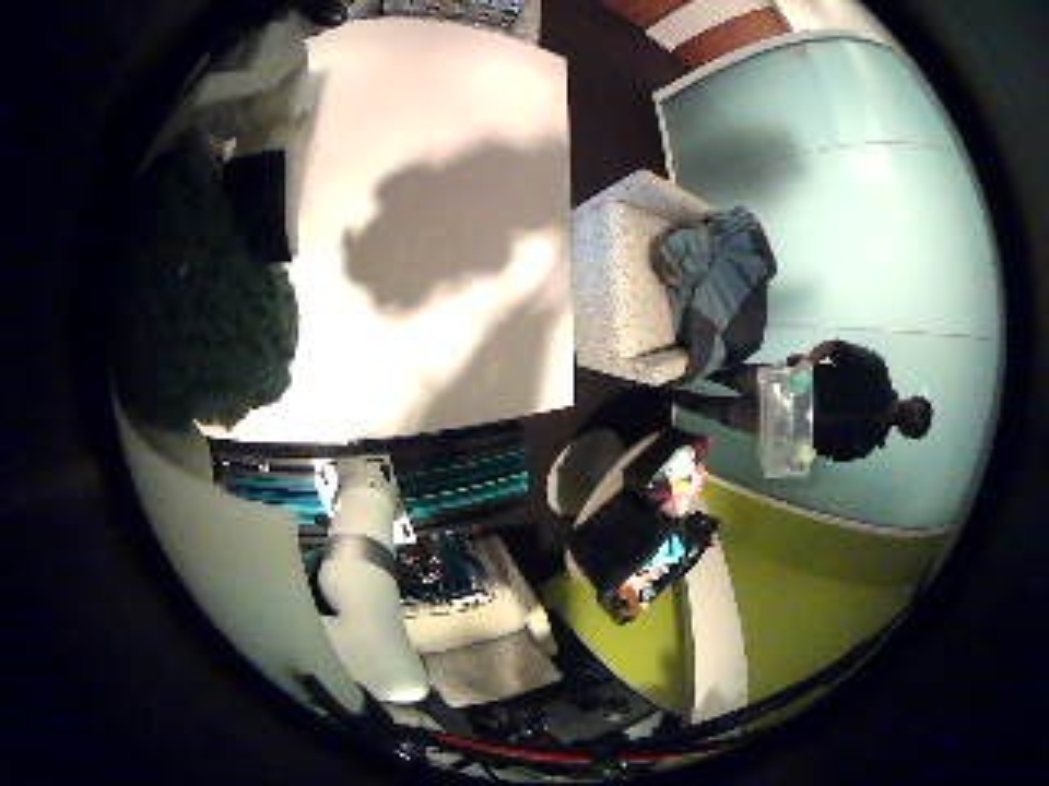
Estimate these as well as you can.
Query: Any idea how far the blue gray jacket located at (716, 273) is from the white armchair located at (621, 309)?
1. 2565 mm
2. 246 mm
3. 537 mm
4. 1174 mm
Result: 3.
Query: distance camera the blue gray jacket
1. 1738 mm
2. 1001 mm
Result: 2.
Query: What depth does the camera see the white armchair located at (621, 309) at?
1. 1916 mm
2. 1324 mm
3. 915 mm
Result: 3.
